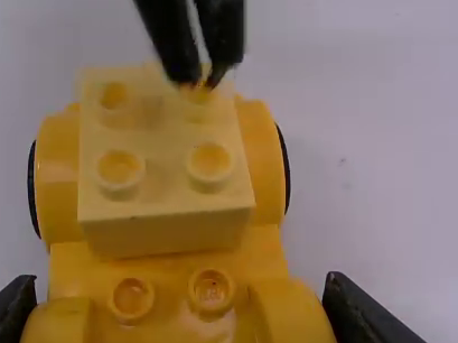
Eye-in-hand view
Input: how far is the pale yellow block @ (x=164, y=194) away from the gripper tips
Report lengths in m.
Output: approx. 0.028 m
